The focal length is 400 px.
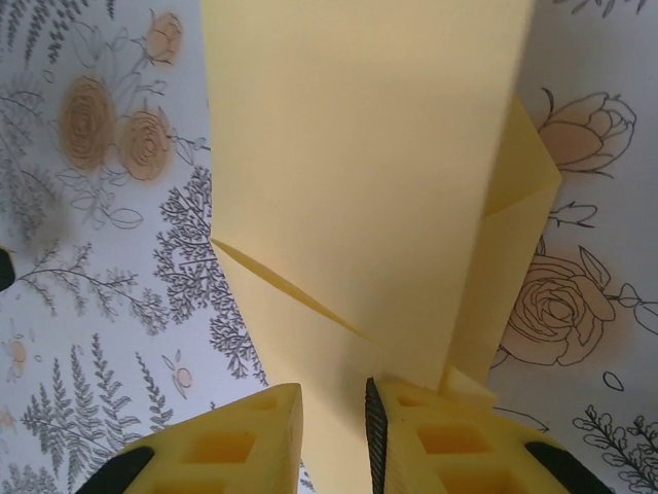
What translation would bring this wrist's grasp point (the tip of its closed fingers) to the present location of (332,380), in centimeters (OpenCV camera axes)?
(-0.1, 0.0, 1.5)

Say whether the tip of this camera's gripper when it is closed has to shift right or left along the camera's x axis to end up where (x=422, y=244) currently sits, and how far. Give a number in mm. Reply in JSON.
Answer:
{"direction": "right", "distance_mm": 19}

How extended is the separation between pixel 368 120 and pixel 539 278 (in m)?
0.05

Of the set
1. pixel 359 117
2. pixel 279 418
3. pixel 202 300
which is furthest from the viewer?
pixel 202 300

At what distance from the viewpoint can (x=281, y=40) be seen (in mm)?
104

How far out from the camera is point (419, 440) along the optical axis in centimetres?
6.5

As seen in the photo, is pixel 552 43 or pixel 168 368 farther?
pixel 168 368

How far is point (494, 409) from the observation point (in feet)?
0.33

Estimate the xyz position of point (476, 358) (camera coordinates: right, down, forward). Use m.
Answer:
(0.035, 0.027, 0.096)

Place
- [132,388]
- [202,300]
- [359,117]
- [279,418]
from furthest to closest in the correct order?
[132,388]
[202,300]
[359,117]
[279,418]

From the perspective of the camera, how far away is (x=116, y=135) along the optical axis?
16.3cm

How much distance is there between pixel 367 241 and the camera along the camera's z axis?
0.312ft

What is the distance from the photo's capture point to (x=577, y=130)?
8.8 cm

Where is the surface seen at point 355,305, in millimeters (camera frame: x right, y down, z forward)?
(6, 14, 100)

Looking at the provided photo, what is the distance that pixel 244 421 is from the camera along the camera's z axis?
0.233ft

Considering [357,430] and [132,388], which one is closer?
[357,430]

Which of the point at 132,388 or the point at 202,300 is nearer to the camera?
the point at 202,300

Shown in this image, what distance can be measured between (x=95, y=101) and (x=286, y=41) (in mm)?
110

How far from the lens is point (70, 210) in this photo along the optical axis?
0.595 feet

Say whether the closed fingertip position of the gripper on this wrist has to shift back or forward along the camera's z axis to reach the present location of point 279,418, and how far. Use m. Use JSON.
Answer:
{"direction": "back", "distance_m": 0.022}

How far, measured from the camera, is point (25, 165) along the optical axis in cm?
19.8

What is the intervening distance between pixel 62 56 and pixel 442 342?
0.20 meters

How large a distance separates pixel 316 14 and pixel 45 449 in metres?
0.24

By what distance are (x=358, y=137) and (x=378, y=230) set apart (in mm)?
22

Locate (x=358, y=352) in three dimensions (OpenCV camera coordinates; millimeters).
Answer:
(7, 27, 101)

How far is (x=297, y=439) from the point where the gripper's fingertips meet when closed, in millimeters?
18

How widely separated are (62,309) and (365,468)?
163 mm
